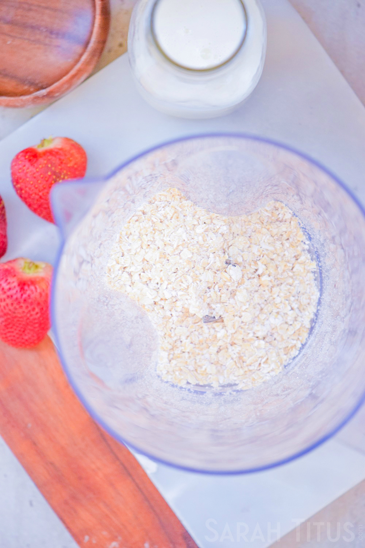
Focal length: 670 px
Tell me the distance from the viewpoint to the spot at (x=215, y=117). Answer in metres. 0.348
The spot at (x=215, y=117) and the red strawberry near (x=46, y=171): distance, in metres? 0.091
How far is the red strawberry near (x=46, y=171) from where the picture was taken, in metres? 0.342
